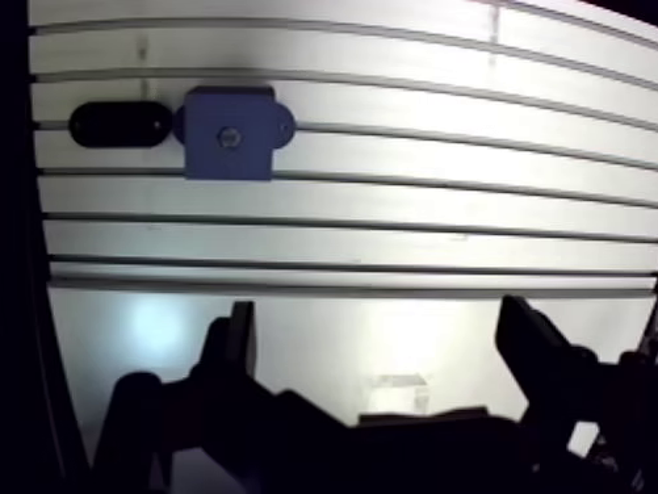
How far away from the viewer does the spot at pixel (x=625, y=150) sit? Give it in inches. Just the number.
20.8

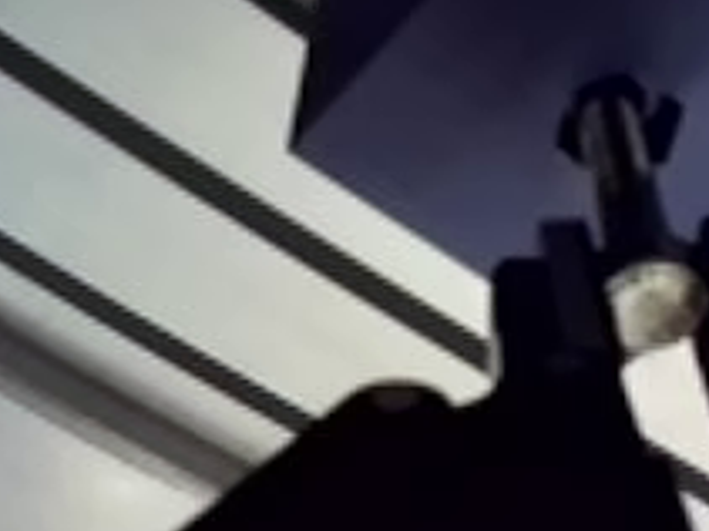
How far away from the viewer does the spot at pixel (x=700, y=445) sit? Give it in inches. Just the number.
13.5

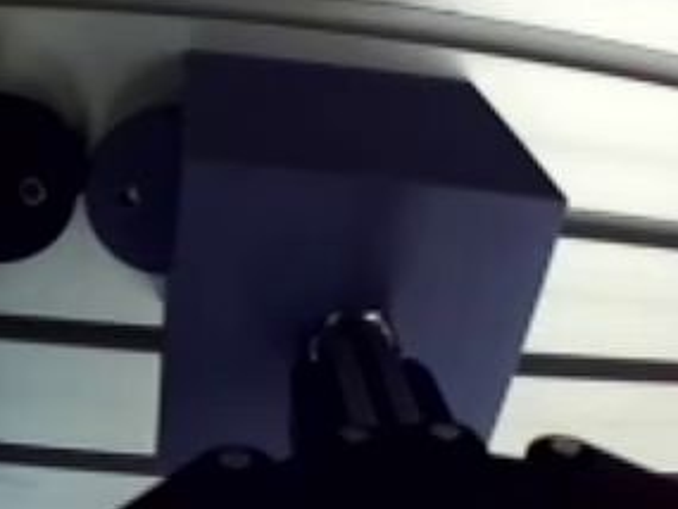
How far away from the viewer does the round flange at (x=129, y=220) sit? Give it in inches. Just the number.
9.0

